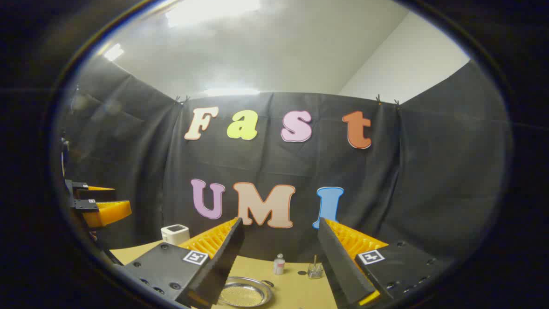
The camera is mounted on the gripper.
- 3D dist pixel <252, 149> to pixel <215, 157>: 27 centimeters
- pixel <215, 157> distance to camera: 96 centimeters
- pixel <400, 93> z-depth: 98 centimeters
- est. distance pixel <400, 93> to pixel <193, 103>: 201 centimeters
